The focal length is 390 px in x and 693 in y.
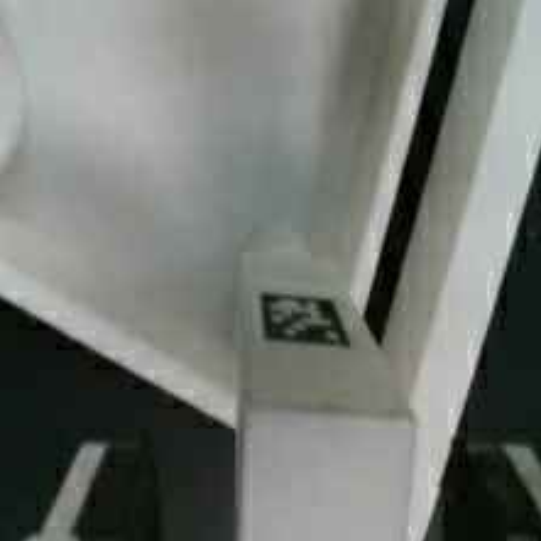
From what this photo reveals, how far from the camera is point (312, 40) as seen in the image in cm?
14.6

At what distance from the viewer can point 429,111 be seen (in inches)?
6.17

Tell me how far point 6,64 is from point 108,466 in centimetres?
10.0

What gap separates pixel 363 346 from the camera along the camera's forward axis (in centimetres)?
8.4

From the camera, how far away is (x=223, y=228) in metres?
0.153

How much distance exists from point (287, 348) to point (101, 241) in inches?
3.84

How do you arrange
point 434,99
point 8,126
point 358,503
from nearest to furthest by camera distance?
1. point 358,503
2. point 8,126
3. point 434,99

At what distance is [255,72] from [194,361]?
2.53 inches

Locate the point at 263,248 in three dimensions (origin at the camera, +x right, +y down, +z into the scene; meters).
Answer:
(-0.003, -0.005, 0.152)

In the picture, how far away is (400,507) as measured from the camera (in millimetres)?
68

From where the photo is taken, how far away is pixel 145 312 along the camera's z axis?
14.5 cm

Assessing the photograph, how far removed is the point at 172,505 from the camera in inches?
6.70

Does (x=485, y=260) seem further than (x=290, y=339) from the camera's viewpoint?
Yes

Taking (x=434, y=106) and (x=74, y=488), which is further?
(x=434, y=106)

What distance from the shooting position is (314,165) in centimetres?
15.3

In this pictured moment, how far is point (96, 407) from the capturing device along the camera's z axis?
0.160 meters

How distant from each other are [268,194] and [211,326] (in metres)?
0.038

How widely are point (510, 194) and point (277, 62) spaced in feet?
0.283

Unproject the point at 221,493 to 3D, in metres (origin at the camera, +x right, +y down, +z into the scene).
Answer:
(-0.022, 0.055, 0.172)

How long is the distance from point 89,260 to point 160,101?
0.145 feet

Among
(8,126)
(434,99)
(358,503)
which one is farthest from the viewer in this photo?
(434,99)

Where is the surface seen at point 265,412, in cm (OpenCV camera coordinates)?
(-0.1, 1.3, 6.4)

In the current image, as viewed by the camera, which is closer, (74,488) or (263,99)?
(74,488)
